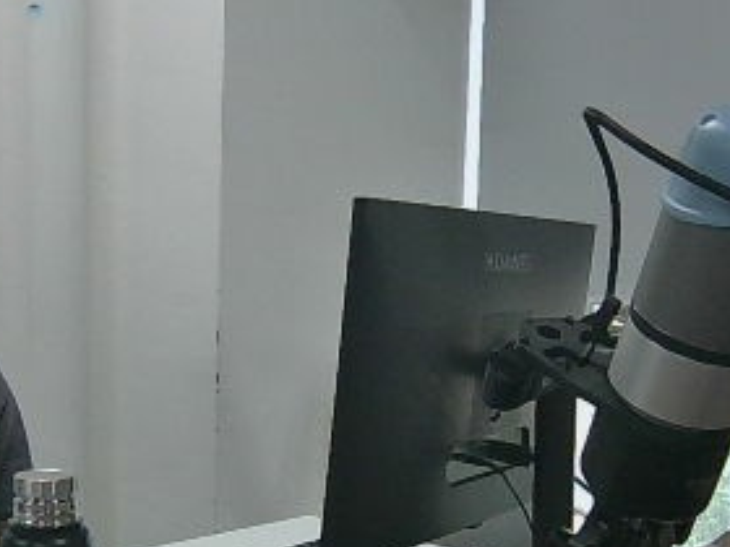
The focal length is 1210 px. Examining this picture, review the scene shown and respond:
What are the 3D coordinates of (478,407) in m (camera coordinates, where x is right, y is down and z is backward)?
(0.112, 0.132, -1.187)

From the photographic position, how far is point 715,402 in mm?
578

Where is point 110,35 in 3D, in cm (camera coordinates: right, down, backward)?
(-54.3, -50.5, -267.3)

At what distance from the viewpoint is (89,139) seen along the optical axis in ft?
8.965

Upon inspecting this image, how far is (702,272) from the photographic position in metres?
0.552

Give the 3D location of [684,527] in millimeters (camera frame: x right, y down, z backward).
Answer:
(173, 137, -643)

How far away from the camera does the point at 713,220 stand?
21.42 inches

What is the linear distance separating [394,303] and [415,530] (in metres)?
0.225

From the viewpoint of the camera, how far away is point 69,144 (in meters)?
2.717

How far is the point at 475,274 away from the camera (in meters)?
1.160

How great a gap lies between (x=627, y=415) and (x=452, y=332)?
53.5 centimetres

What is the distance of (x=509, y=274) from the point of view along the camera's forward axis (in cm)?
122.3

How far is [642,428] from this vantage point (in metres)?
0.594

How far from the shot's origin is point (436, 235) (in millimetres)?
1096

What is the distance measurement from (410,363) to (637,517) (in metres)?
0.470

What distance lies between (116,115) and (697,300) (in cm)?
223.5
